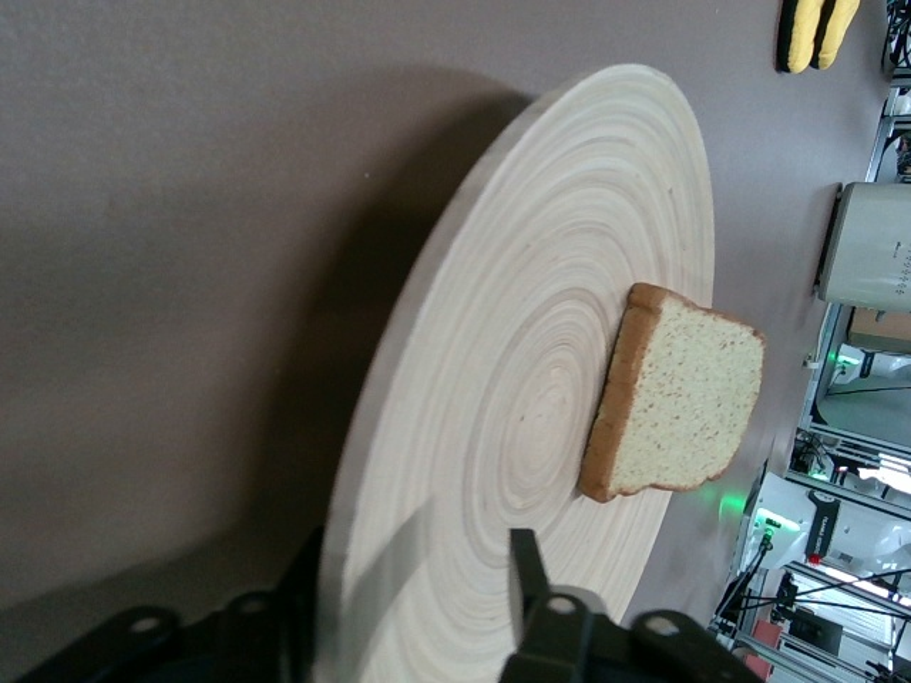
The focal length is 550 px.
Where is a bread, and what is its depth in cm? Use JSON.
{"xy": [685, 376], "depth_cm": 29.5}
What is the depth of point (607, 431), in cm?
27.7
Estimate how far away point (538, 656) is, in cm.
9.2
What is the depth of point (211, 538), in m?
0.140
